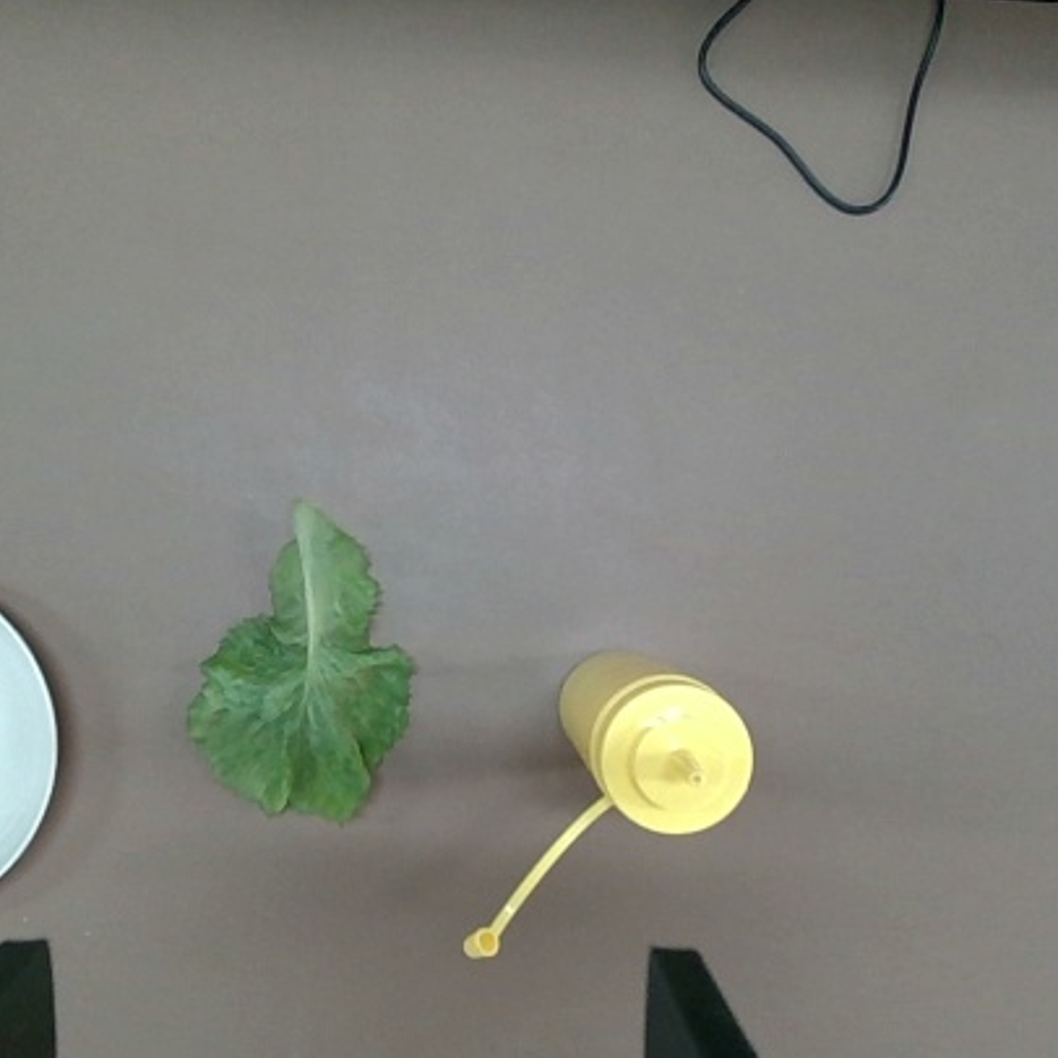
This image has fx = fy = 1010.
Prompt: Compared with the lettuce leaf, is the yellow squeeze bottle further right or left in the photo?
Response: right

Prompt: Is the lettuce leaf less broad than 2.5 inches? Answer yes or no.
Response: no

